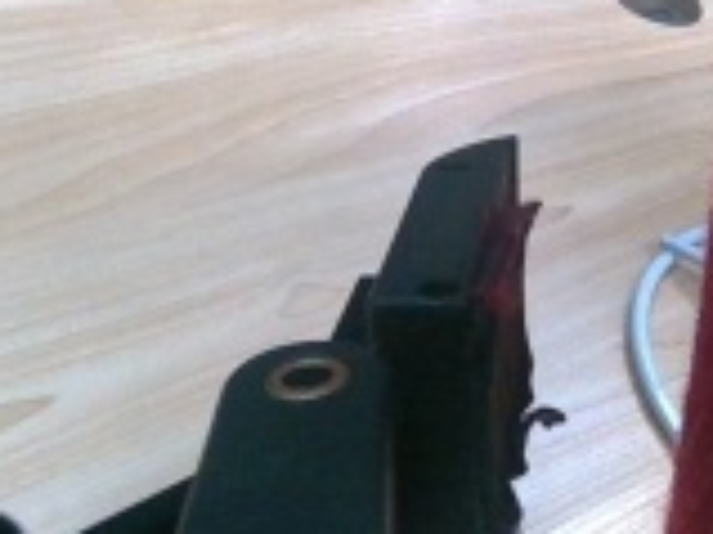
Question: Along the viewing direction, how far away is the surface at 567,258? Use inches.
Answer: 12.8

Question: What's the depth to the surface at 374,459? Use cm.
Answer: 6.8

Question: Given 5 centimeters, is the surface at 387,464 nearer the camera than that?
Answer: Nope

